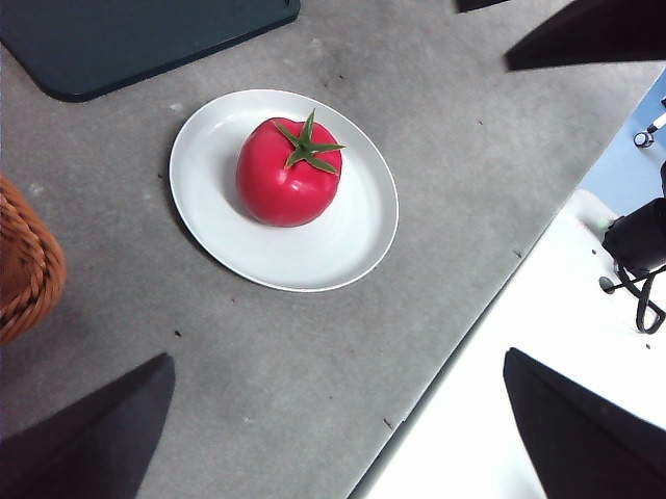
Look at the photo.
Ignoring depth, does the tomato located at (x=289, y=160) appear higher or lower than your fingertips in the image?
Higher

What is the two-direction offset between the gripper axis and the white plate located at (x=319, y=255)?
Left by 0.7 in, down by 2.5 in

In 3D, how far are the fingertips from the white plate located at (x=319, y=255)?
Around 10.0 in

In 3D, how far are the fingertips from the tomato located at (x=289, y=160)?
Around 8.8 in

